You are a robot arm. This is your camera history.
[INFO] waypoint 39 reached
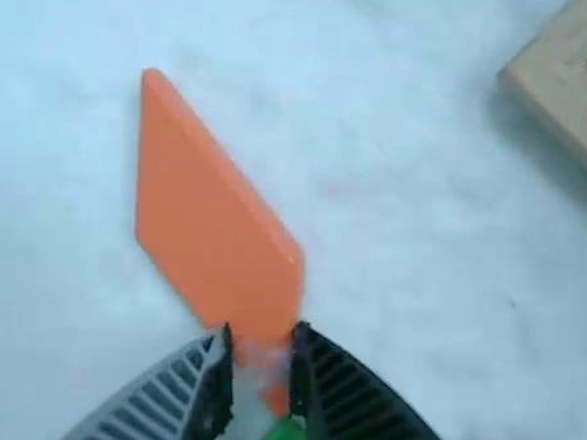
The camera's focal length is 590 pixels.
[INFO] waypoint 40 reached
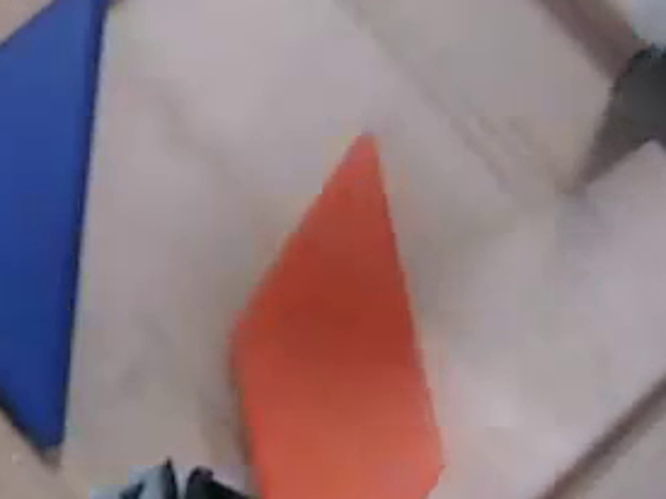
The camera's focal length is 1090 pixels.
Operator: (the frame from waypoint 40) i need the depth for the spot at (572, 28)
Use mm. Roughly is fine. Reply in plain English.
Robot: That's 171 millimeters.
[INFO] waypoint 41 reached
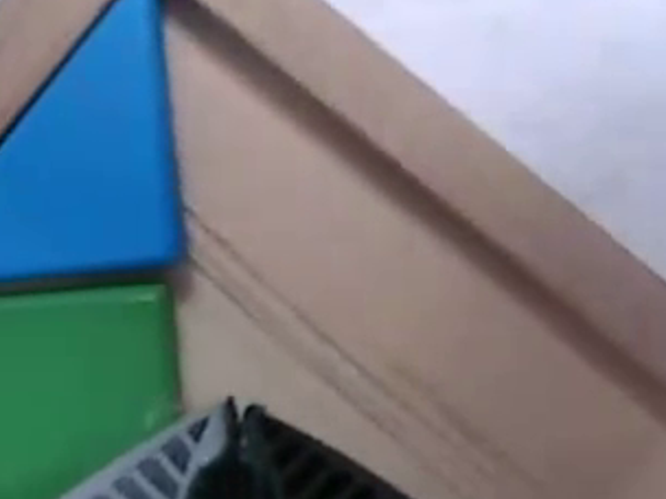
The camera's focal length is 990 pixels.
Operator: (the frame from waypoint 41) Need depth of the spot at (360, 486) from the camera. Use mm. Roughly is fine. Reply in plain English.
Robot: Depth: 106 millimeters.
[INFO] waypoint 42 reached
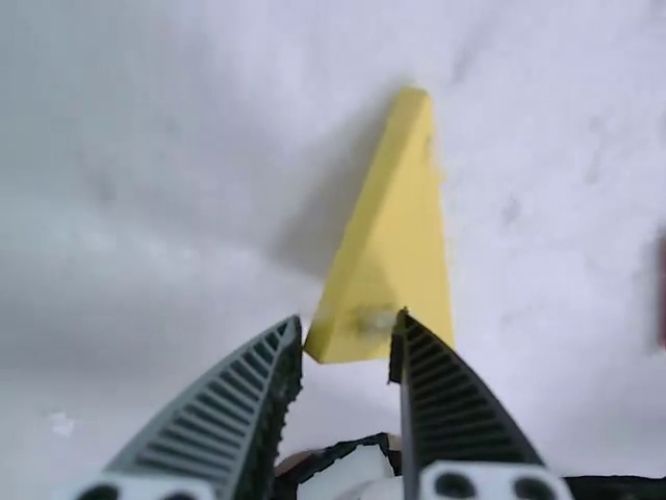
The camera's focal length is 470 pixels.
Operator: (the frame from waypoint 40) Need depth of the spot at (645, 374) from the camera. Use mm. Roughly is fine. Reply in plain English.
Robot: I'd say 161 millimeters.
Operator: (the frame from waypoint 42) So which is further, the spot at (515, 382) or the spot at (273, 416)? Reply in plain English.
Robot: The spot at (515, 382) is the more distant one.
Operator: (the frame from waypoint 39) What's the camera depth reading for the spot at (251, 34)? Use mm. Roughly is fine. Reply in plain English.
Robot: The camera is 118 millimeters from the spot at (251, 34).
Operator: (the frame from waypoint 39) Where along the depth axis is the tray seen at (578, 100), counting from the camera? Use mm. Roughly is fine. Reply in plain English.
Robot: Close to 106 millimeters.
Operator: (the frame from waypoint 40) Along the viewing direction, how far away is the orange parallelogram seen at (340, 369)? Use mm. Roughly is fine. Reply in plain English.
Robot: Its depth is about 156 millimeters.
